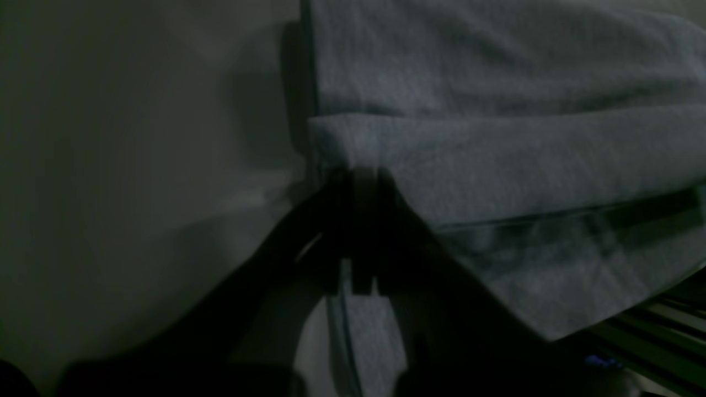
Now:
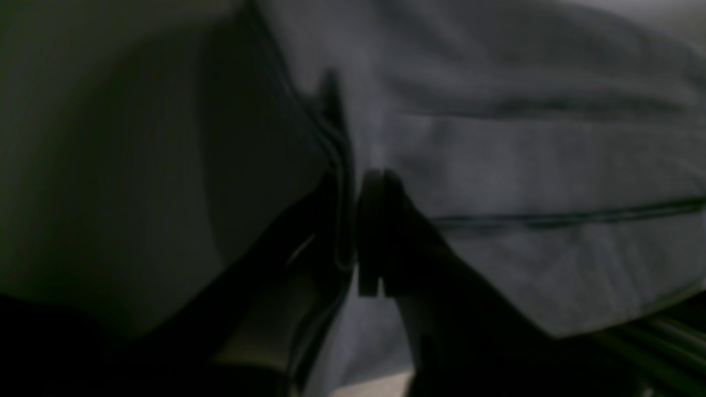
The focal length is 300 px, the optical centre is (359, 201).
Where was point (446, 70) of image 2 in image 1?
[386, 73]
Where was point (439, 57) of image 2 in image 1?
[377, 60]
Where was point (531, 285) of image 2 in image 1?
[511, 293]
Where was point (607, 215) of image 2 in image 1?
[585, 208]
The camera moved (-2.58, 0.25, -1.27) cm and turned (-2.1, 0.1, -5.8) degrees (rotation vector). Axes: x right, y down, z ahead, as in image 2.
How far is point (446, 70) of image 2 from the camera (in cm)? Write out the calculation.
Match in image 1: (386, 73)
Lens distortion: small
Corrected for the turn = (386, 73) rotated by (2.1, -0.1, 5.8) degrees = (399, 63)
Parallax in x = 399 - 446 = -47 px
Pixels from centre = 399 - 359 = 40 px
Depth = (focal length * move right - pixels from centre * move ahead) / parallax = (300 * (-2.58) - 40 * (-1.27)) / (-47) = (-774 - (-50.8)) / (-47) = -723.2 / (-47) = 15.4 cm
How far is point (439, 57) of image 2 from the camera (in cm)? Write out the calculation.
Match in image 1: (377, 60)
Lens distortion: small
Corrected for the turn = (377, 60) rotated by (2.1, -0.1, 5.8) degrees = (392, 49)
Parallax in x = 392 - 439 = -47 px
Pixels from centre = 392 - 359 = 33 px
Depth = (focal length * move right - pixels from centre * move ahead) / parallax = (300 * (-2.58) - 33 * (-1.27)) / (-47) = (-774 - (-41.91)) / (-47) = -732.09 / (-47) = 15.6 cm
